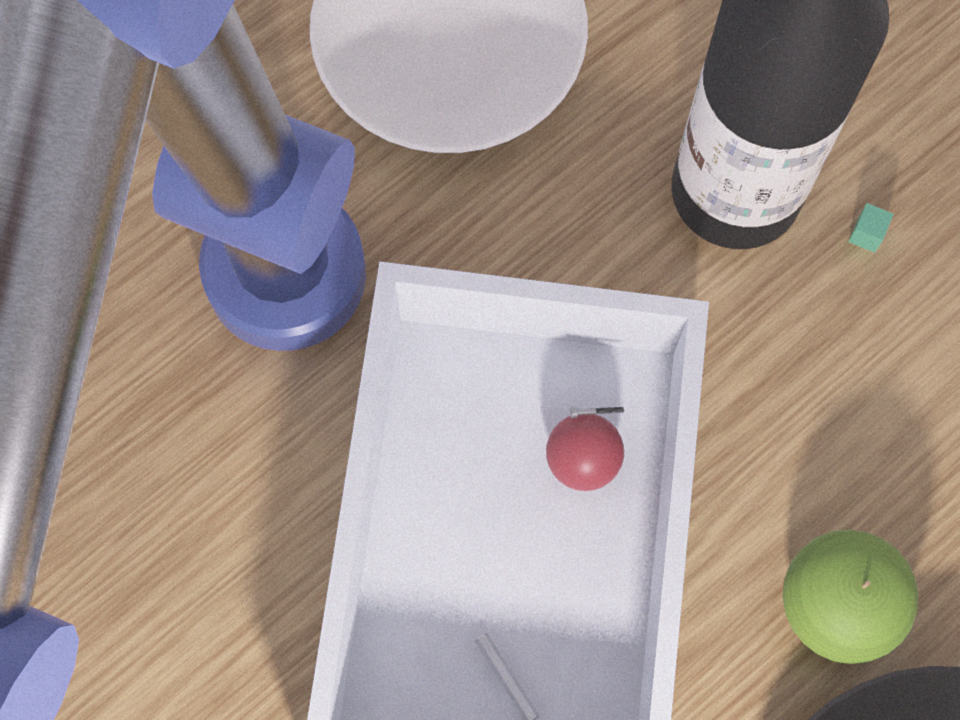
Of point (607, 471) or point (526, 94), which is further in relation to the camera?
point (526, 94)

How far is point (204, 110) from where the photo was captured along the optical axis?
71.2cm

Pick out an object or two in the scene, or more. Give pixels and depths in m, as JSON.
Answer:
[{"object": "bolt", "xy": [594, 411], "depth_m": 0.977}, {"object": "ball", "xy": [585, 452], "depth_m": 0.965}]

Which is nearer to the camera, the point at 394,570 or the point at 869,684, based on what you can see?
the point at 869,684

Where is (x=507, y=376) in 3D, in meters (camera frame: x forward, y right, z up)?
(1.028, 0.018, -0.011)

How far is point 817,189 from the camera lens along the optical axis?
3.512 ft

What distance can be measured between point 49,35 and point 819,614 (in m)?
0.558

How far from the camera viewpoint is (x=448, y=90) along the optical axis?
108.7 centimetres

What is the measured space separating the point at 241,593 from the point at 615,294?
0.962 ft

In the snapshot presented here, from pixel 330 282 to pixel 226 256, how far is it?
68mm

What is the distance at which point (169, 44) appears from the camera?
0.585m

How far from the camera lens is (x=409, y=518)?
1.000m

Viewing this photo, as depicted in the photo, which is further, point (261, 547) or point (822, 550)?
point (261, 547)

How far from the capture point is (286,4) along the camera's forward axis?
43.72 inches

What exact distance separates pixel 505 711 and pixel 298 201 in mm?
334

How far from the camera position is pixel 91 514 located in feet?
3.291

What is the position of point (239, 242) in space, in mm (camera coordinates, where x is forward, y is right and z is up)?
(885, -132, 65)

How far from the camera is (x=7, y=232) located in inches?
23.42
